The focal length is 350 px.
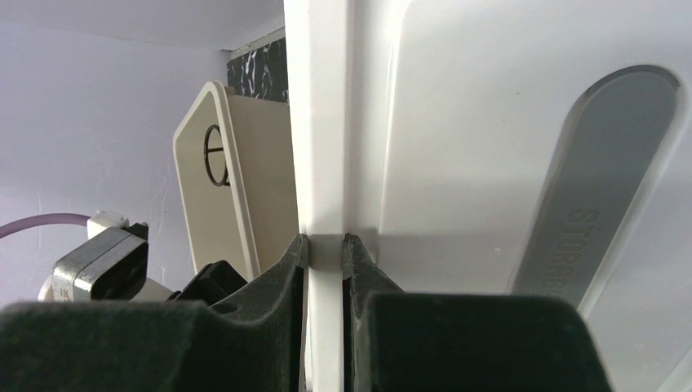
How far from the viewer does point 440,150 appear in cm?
12.8

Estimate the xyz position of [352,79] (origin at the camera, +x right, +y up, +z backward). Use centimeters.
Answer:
(0.2, 4.3, -12.7)

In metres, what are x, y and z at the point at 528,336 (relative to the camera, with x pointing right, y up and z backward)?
(0.016, -0.012, -0.031)

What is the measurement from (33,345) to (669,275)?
19.5 cm

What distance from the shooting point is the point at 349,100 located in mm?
130

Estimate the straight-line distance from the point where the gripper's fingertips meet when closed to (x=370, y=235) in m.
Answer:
0.019

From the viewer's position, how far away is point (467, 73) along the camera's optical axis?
0.115 meters

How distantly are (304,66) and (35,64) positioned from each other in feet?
2.253

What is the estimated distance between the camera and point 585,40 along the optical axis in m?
0.104

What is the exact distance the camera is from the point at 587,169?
0.400ft

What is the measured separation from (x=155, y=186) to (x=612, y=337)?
2.462 feet

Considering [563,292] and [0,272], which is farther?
[0,272]

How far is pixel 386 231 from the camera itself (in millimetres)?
148

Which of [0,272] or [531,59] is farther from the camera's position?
[0,272]

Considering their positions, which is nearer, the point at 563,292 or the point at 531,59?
the point at 531,59

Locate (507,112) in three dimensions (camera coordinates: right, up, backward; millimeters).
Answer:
(53, 29, -116)

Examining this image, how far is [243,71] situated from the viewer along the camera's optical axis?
0.661 metres

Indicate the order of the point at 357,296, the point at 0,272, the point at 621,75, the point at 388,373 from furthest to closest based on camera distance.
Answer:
1. the point at 0,272
2. the point at 621,75
3. the point at 357,296
4. the point at 388,373

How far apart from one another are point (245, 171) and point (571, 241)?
331mm

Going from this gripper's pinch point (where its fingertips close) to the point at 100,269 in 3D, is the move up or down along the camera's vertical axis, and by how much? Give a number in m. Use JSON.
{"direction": "down", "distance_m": 0.020}

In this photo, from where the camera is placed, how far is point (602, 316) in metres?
0.156

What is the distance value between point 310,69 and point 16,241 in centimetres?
71.8

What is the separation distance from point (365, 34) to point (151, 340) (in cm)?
11.5

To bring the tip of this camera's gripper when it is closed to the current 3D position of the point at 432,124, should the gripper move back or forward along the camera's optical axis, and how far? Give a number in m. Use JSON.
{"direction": "back", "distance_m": 0.023}

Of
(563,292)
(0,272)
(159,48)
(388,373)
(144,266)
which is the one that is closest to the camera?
(388,373)

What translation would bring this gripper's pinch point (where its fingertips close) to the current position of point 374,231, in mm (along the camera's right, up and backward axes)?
(19, 4, -1)

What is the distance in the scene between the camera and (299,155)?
0.458 feet
